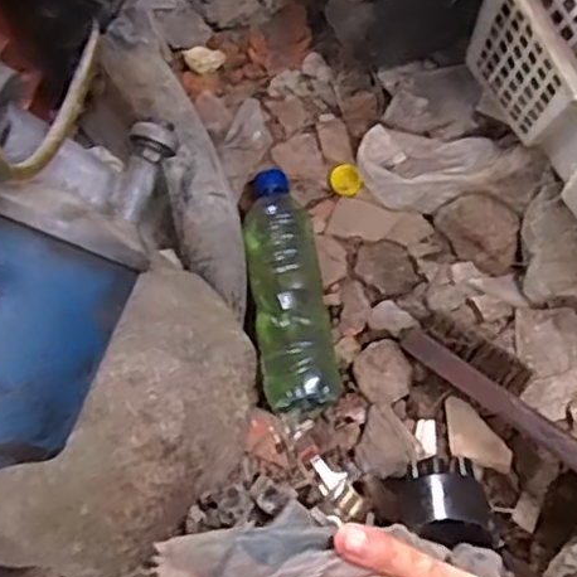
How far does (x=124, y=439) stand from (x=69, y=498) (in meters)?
0.051

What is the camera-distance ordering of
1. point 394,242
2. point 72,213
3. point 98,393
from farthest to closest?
point 394,242 → point 98,393 → point 72,213

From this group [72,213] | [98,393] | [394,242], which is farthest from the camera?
[394,242]

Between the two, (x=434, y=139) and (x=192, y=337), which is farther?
(x=434, y=139)

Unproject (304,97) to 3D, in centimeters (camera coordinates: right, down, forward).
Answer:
(1.7, -19.9, 82.2)

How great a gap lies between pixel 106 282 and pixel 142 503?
14.4cm

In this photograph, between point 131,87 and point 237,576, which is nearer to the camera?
point 237,576

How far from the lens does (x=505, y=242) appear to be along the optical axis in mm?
716

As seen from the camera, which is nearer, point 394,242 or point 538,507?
point 538,507

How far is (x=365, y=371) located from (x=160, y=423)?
0.911ft

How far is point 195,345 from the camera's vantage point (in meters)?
0.524

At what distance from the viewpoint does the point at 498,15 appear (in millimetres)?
623

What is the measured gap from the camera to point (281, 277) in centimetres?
71.1

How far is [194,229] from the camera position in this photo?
0.647 m

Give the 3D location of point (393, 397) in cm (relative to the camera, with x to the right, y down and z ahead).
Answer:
(9.4, 9.7, 70.3)

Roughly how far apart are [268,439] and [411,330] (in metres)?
0.163

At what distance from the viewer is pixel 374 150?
75.1 centimetres

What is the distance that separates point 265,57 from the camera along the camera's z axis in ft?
2.769

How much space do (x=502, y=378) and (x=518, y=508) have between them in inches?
4.58

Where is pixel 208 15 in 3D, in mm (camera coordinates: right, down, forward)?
(-86, -295, 852)

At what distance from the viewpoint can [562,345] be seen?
2.351 ft

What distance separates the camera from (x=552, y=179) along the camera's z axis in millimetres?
724

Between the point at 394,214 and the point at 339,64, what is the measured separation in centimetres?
17.6
